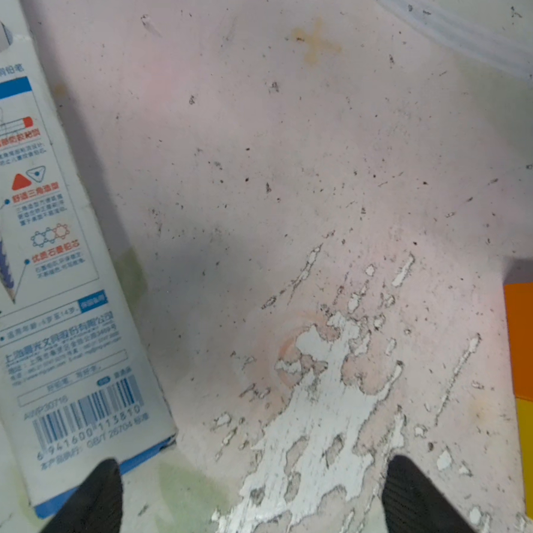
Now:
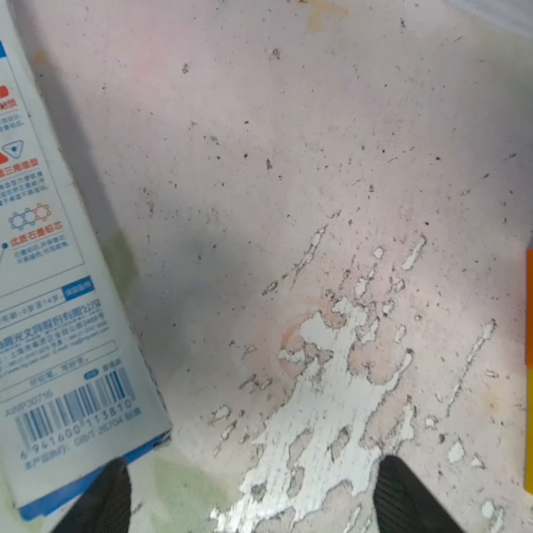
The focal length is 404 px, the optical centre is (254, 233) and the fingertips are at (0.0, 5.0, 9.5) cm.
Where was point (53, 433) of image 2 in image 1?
[67, 435]
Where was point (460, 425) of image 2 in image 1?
[448, 434]
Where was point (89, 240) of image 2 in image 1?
[103, 257]
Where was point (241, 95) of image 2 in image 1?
[243, 124]
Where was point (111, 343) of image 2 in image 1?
[122, 352]
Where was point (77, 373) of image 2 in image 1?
[91, 380]
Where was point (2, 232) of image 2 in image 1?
[25, 249]
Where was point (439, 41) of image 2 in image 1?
[425, 75]
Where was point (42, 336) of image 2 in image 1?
[59, 345]
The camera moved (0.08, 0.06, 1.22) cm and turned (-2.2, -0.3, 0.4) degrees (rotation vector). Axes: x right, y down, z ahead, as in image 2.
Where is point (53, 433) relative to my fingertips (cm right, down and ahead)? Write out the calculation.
Match in image 1: (67, 435)
Lens distortion: small
With the camera's turn undone = (67, 435) rotated by (2.2, 0.3, -0.4) degrees = (74, 417)
Disparity in x = 74 - 53 = 21 px
Pixels from centre = 74 - 254 = -180 px
Depth = (focal length · move right - pixels from centre · move ahead) / disparity = (404 · 0.08 - (-180) · 1.22) / 21 = (32.32 - (-219.6)) / 21 = 251.92 / 21 = 12.0 cm
Right of the camera ≈ -6.0 cm
Down from the camera ≈ 5.5 cm
From the fingertips = (right, down, depth) - fingertips = (-6.0, 5.5, 12.0) - (0.0, 5.0, 9.5) = (-6.0, 0.5, 2.5) cm
If I closed now, would that point be between the fingertips? no
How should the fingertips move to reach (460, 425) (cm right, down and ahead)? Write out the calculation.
Match in image 1: (448, 434)
Lens distortion: small
With the camera's turn undone = (448, 434) rotated by (2.2, 0.3, -0.4) degrees = (448, 414)
Disparity in x = 448 - 460 = -12 px
Pixels from centre = 448 - 254 = 194 px
Depth = (focal length · move right - pixels from centre · move ahead) / disparity = (404 · 0.08 - 194 · 1.22) / (-12) = (32.32 - 236.68) / (-12) = -204.36 / (-12) = 17.0 cm
Right of the camera ≈ 8.7 cm
Down from the camera ≈ 7.6 cm
From the fingertips = (right, down, depth) - fingertips = (8.7, 7.6, 17.0) - (0.0, 5.0, 9.5) = (8.7, 2.6, 7.5) cm
If I closed now, would that point be between the fingertips? no
